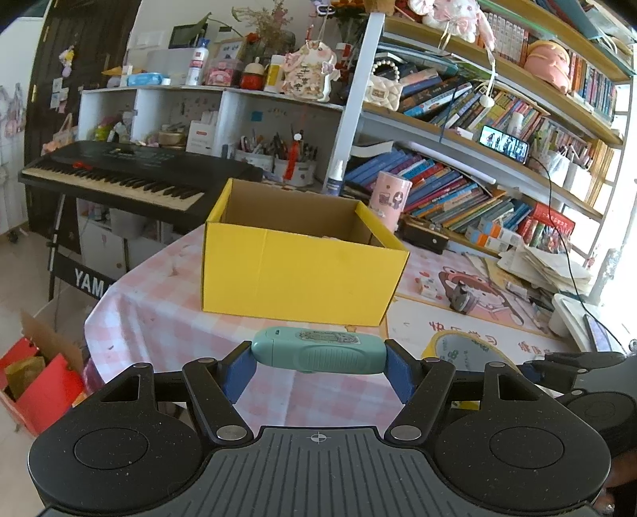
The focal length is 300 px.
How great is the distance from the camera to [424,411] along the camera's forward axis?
0.064 m

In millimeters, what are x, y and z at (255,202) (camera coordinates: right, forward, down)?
(-110, 484, -121)

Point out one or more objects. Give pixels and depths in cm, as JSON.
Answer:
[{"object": "pink checked tablecloth", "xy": [159, 318], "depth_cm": 32.4}, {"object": "teal correction-tape case", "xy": [319, 352], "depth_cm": 12.1}]

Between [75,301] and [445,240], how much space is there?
1445 mm

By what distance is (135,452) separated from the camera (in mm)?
45

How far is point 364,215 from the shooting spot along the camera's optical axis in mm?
485

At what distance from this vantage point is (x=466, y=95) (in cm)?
68.6

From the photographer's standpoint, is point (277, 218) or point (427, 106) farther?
point (427, 106)

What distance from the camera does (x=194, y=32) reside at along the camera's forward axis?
80.0 cm

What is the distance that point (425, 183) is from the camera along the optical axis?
0.828 metres

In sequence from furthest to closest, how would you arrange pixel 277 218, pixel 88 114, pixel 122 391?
pixel 88 114
pixel 277 218
pixel 122 391

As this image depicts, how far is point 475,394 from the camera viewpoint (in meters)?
0.080

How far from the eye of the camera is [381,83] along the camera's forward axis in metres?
0.665

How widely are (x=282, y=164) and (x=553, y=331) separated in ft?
3.020

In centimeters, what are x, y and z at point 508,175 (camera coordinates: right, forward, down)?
(64.4, 83.2, -33.8)

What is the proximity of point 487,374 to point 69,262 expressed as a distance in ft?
4.281

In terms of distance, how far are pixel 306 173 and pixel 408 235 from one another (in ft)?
1.372

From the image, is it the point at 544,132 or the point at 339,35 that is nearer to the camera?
the point at 544,132
